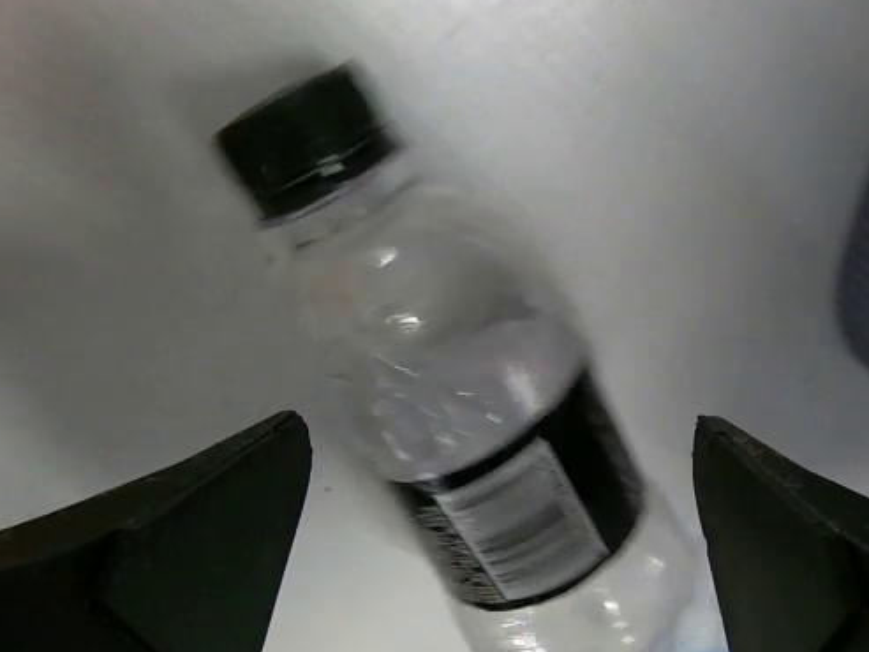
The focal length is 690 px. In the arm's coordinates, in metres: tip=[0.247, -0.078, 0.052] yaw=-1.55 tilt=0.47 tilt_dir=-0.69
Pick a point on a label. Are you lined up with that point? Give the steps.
Label: at (522, 522)
Where the gripper would land: (497, 429)
Error right in the picture ≈ 0.000 m
Error up in the picture ≈ -0.012 m
Picture right, in the arm's axes = (cos(yaw), sin(yaw)) = (cos(-1.55), sin(-1.55)) = (0.021, -1.000)
Picture up, in the arm's axes = (-sin(yaw), cos(yaw)) = (1.000, 0.021)
Move = error right · picture right + error up · picture up = 0.000 · (0.021, -1.000) + (-0.012) · (1.000, 0.021) = (-0.012, 0.000) m
Target = tip + move = (0.247, -0.078) + (-0.012, 0.000) = (0.235, -0.078) m
Distance to move = √((-0.012)² + 0.000²) = 0.012 m
Lined up (within 0.02 m)? 0.012 < 0.02, so yes
